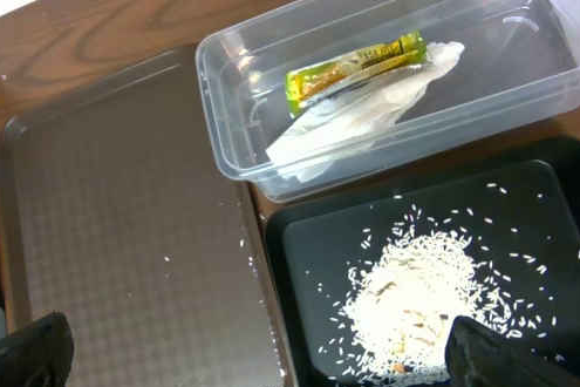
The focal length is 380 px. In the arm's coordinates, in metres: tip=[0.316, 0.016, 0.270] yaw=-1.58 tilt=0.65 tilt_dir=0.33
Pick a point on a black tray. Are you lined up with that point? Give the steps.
Black tray: at (568, 222)
Spot straight below the gripper: (328, 298)
Error right in the image ≈ 0.204 m
Error up in the image ≈ 0.067 m
Image right, in the arm's axes = (cos(yaw), sin(yaw)) = (cos(-1.58), sin(-1.58)) = (-0.009, -1.000)
Image up, in the arm's axes = (-sin(yaw), cos(yaw)) = (1.000, -0.009)
Move = error right × image right + error up × image up = 0.204 × (-0.009, -1.000) + 0.067 × (1.000, -0.009) = (0.065, -0.205) m
Target = tip + move = (0.316, 0.016) + (0.065, -0.205) = (0.381, -0.189) m
Distance to move = √(0.065² + (-0.205)²) = 0.215 m
Lined up (within 0.02 m)? 0.215 ≥ 0.02, so no
